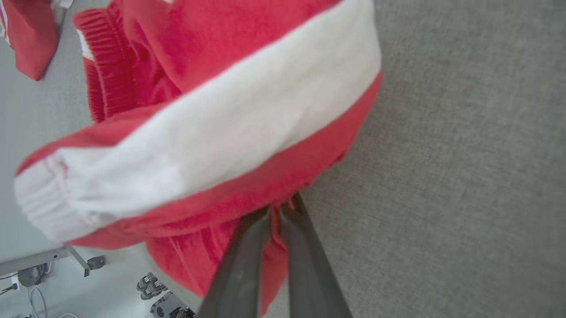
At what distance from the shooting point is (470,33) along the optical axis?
0.07 m

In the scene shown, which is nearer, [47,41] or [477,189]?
[477,189]

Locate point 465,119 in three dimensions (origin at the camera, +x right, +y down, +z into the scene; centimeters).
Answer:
(6.6, -1.4, 7.6)

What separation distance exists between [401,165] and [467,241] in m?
0.04

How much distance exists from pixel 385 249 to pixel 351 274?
20 millimetres

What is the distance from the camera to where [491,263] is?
0.247 ft

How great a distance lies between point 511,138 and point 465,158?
15mm

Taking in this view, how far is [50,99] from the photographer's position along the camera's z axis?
0.26 metres

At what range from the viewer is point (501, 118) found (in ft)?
0.23

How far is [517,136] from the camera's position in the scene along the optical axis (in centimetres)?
7.0

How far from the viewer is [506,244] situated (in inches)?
2.86

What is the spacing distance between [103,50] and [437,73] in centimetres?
15.9

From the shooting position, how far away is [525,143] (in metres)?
0.07

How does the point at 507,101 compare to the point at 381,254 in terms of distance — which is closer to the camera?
the point at 507,101

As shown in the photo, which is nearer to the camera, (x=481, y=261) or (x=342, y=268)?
(x=481, y=261)

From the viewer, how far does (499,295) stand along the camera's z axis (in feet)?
0.24

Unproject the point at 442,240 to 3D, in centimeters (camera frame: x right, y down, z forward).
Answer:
(6.1, 3.2, 8.2)

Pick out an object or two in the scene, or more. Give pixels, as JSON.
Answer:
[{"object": "red shorts", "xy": [221, 111]}]
